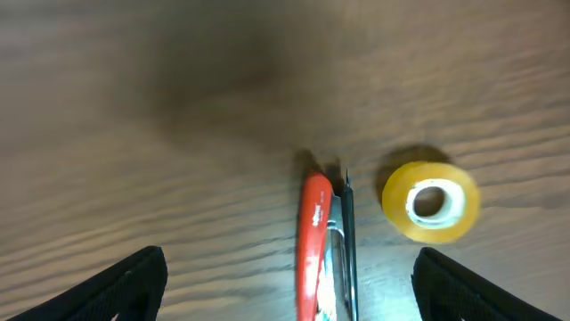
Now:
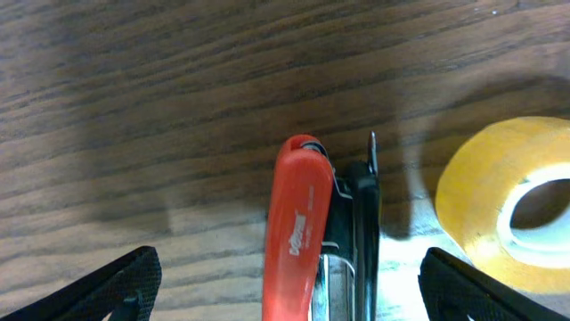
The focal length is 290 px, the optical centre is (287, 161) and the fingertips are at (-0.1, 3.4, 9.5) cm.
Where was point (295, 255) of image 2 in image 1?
[315, 225]
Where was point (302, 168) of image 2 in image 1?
[317, 183]
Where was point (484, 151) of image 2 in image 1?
[399, 176]
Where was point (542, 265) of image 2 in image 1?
[434, 229]
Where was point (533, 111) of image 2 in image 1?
[419, 159]
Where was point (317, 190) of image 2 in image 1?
[325, 192]
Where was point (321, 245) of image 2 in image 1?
[327, 221]
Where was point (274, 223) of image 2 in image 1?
[305, 210]
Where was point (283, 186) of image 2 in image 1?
[307, 191]
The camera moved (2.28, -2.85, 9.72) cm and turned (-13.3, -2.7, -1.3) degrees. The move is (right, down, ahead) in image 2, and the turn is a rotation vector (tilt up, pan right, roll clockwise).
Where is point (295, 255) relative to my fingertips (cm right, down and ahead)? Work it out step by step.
In image 1: (315, 225)
Lens distortion: small
Without the rotation = (315, 225) rotated by (13.3, 2.7, 1.3) degrees = (327, 158)
Parallax in y = 158 - 255 = -97 px
Pixels from centre = 158 - 161 = -3 px
Depth = (focal length * move down - pixels from centre * move ahead) / parallax = (290 * (-2.85) - (-3) * 9.72) / (-97) = (-826.5 - (-29.16)) / (-97) = -797.34 / (-97) = 8.2 cm
Right of the camera = (x - centre x) * depth / focal length = (295 - 287) * 8.2 / 290 = 0.2 cm
Down from the camera = (y - centre y) * depth / focal length = (255 - 161) * 8.2 / 290 = 2.7 cm
Offset = (right, down, depth) - fingertips = (0.2, 2.7, 8.2) - (-0.1, 3.4, 9.5) = (0.3, -0.7, -1.3) cm
Between the fingers? maybe
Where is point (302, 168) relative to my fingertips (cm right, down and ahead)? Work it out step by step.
In image 1: (317, 183)
Lens distortion: small
Without the rotation = (317, 183) rotated by (13.3, 2.7, 1.3) degrees = (332, 116)
Parallax in y = 116 - 168 = -52 px
Pixels from centre = 116 - 161 = -45 px
Depth = (focal length * move down - pixels from centre * move ahead) / parallax = (290 * (-2.85) - (-45) * 9.72) / (-52) = (-826.5 - (-437.4)) / (-52) = -389.1 / (-52) = 7.5 cm
Right of the camera = (x - centre x) * depth / focal length = (302 - 287) * 7.5 / 290 = 0.4 cm
Down from the camera = (y - centre y) * depth / focal length = (168 - 161) * 7.5 / 290 = 0.2 cm
Offset = (right, down, depth) - fingertips = (0.4, 0.2, 7.5) - (-0.1, 3.4, 9.5) = (0.5, -3.2, -2.0) cm
Between the fingers? no
